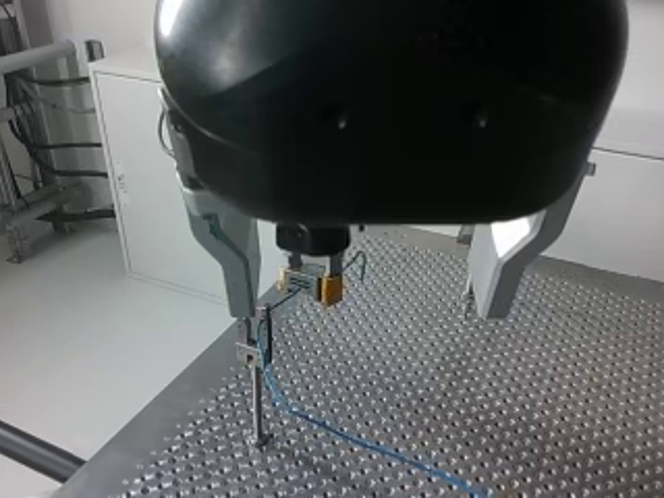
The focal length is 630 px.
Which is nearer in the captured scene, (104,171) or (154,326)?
(154,326)

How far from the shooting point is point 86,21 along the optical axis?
208.0cm

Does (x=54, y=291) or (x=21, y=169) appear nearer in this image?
(x=54, y=291)

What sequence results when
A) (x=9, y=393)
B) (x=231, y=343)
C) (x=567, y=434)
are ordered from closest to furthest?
(x=567, y=434)
(x=231, y=343)
(x=9, y=393)

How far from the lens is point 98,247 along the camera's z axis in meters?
2.342

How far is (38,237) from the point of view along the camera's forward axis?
7.828ft

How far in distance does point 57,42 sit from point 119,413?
49.80 inches

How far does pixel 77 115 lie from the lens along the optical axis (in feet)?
7.247

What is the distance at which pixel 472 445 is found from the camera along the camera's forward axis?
63.3 centimetres

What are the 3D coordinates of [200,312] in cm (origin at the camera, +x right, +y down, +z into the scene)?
(-42.0, 20.2, 199.7)

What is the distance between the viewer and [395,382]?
27.98 inches

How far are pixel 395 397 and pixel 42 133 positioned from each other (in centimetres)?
200.9

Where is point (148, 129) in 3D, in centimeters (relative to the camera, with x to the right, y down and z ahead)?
(-53.4, -34.7, 183.4)

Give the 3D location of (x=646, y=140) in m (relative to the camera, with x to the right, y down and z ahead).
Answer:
(0.648, -0.224, 1.326)

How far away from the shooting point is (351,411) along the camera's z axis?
2.188 ft

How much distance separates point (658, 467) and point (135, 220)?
5.702 ft

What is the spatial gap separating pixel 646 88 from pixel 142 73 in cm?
128.4

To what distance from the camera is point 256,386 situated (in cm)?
59.3

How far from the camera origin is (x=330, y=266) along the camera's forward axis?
0.665 meters

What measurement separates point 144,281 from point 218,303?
30.6cm

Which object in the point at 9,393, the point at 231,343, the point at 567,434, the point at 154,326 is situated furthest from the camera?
the point at 154,326

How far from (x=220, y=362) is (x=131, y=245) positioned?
4.847 feet

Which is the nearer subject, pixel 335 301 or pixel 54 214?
pixel 335 301
